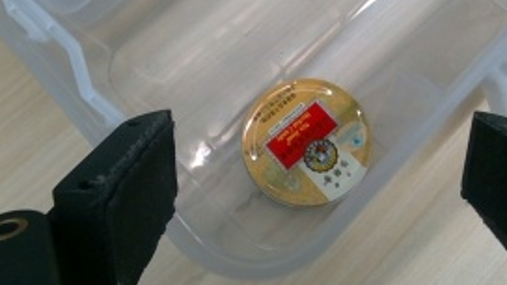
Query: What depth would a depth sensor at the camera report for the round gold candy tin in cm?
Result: 21.9
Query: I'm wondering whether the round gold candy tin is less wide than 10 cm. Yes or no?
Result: Yes.
